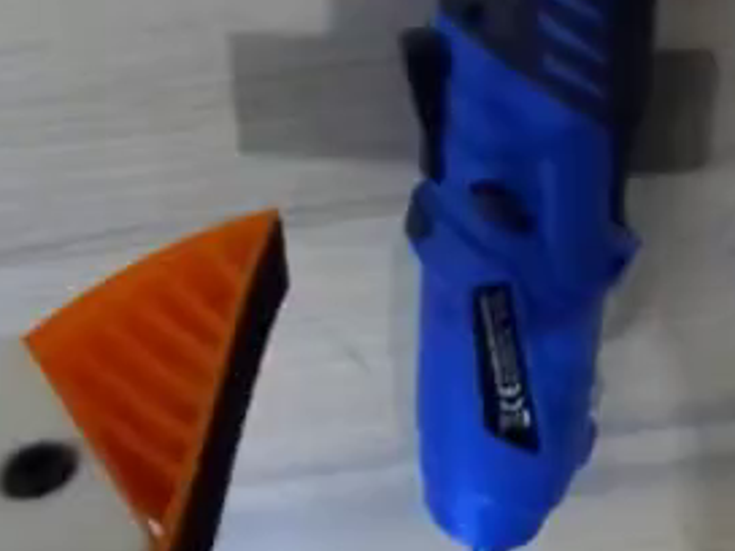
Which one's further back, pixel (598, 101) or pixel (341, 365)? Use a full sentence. Of pixel (598, 101) and pixel (341, 365), the one with the larger depth is pixel (341, 365).
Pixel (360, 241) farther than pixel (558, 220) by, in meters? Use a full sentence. Relative to pixel (558, 220), pixel (360, 241) is further back by 0.056m.
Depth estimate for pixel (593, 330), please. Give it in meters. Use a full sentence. Judging by eye, pixel (593, 330) is 0.240m from the camera.
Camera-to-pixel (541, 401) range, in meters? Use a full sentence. Pixel (541, 401) has a depth from the camera of 0.243m.
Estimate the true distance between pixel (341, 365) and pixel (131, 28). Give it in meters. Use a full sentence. The distance separating pixel (341, 365) and pixel (131, 28) is roughly 0.112m.
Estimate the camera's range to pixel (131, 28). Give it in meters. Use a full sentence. The camera's distance to pixel (131, 28) comes out to 0.248m.
